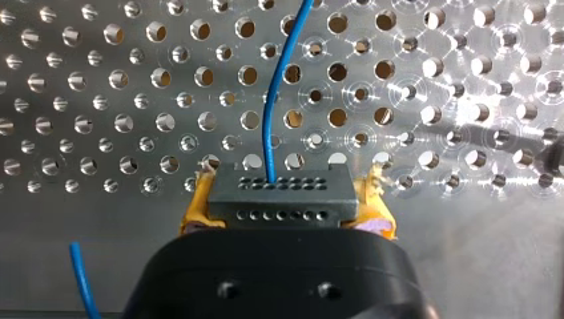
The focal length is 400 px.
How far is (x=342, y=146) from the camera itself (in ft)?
0.598

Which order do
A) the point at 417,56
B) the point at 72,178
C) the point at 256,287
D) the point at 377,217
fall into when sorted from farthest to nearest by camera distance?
the point at 72,178 > the point at 417,56 > the point at 377,217 > the point at 256,287

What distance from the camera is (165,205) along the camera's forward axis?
0.195 m

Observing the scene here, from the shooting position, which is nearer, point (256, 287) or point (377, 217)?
point (256, 287)

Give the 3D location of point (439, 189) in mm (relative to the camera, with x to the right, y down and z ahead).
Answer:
(72, 11, 182)

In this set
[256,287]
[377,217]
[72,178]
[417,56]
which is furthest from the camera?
[72,178]

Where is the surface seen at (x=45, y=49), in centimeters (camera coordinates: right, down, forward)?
(-10.9, -5.3, 18.5)

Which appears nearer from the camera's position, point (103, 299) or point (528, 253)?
point (528, 253)

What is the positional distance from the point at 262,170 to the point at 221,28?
0.268ft

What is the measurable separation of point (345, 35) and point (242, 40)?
45 millimetres

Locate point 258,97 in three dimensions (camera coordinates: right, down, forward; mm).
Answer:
(-10, -31, 181)

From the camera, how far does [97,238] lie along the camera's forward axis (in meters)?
0.202

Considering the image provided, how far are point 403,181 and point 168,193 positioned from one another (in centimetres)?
11.2

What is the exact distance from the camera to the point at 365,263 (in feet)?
0.252

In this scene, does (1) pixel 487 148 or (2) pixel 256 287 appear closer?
(2) pixel 256 287

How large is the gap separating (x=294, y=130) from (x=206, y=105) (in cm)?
4.2

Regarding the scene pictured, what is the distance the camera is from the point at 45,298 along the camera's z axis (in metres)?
0.211

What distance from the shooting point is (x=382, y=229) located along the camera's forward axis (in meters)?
0.119

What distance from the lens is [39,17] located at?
0.183 meters

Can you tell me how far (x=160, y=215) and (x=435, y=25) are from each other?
0.501 ft

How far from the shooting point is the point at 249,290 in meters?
0.072

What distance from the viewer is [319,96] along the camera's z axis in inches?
7.04

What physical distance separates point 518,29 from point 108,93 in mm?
182
